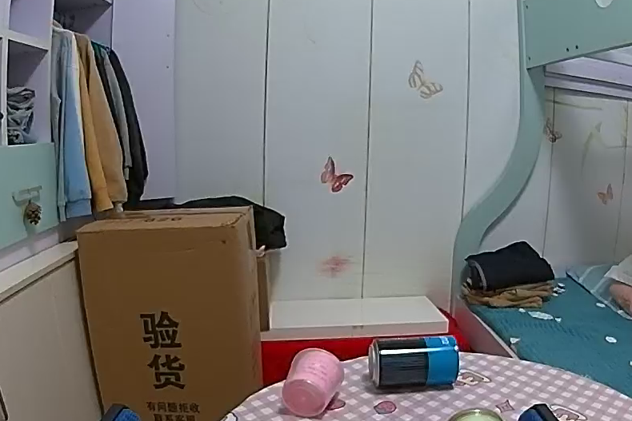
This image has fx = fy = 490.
(1) The cardboard box at 170,282 is fixed in place; which horizontal direction should the pink cup at 312,383 be shifted to reach it?
Solution: Left.
(2) Relative to where the cardboard box at 170,282 is in the frame, is the pink cup at 312,383 up or down?
Solution: Down.
(3) I'm curious, is the pink cup at 312,383 narrower than 0.1 metres?
Solution: Yep.
(4) does moving the cardboard box at 170,282 to the pink cup at 312,383 mean bringing it closer to the camera or farther from the camera?
Solution: Closer.
